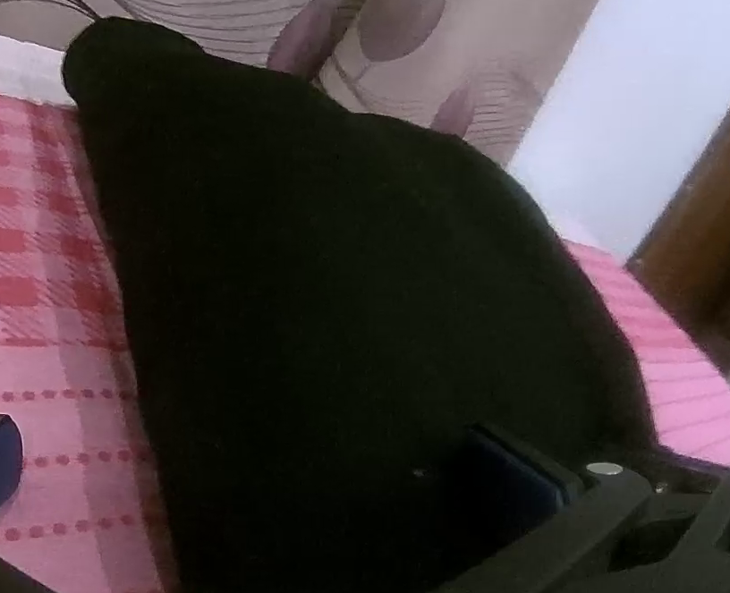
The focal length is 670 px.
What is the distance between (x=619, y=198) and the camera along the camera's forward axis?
784 mm

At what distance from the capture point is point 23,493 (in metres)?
0.13

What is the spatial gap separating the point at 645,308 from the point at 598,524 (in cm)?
53.1

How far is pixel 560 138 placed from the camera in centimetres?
64.3

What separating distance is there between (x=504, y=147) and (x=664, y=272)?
22.30 inches

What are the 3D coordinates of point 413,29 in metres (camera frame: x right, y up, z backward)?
(0.036, 0.173, -0.417)

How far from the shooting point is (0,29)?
30.9 cm

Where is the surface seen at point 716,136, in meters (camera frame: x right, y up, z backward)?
(0.495, 0.210, -0.821)

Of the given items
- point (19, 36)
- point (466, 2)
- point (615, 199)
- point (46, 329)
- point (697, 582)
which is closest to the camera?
point (697, 582)

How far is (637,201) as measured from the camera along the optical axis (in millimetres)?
814

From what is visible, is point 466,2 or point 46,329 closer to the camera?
point 46,329

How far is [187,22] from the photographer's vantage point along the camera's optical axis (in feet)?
1.22

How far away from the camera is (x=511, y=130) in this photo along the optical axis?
58.3 cm

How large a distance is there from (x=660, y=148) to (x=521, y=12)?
0.37 metres

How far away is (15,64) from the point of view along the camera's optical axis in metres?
0.29

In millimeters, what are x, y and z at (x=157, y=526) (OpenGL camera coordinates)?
(-48, -56, -149)

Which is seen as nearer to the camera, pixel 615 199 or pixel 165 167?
pixel 165 167

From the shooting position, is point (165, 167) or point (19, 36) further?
point (19, 36)

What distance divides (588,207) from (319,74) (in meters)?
0.43

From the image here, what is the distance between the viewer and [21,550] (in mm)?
122

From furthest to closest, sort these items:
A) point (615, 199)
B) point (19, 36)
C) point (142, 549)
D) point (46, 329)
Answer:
point (615, 199), point (19, 36), point (46, 329), point (142, 549)

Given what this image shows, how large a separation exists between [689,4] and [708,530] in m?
0.69

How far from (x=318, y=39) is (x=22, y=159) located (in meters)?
0.24
